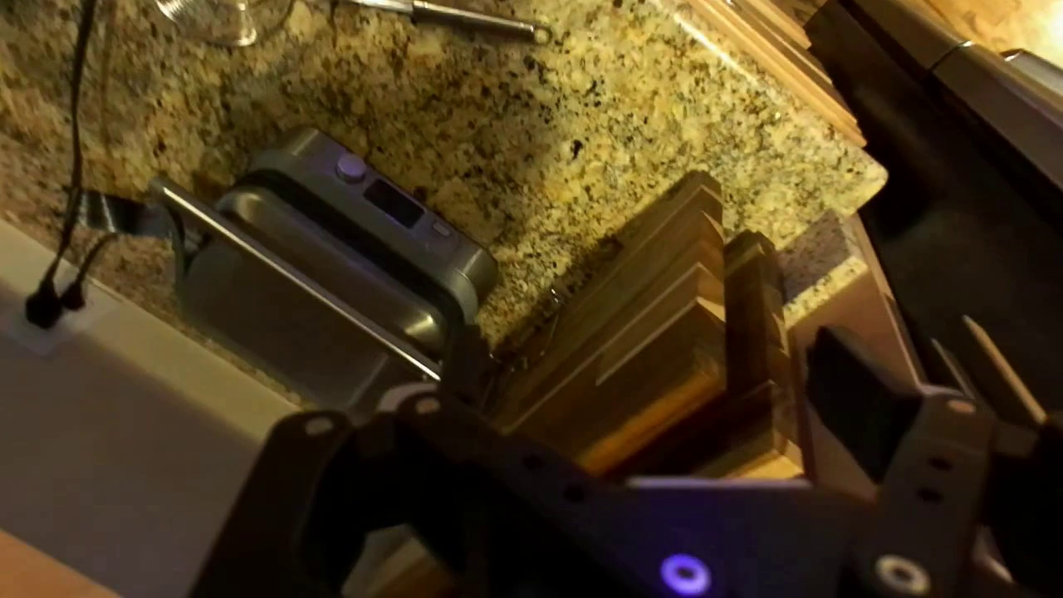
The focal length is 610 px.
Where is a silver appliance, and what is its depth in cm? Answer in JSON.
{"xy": [334, 281], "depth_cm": 62.2}
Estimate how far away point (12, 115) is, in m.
0.799
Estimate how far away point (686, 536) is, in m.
0.076
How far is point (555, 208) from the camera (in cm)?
68.4
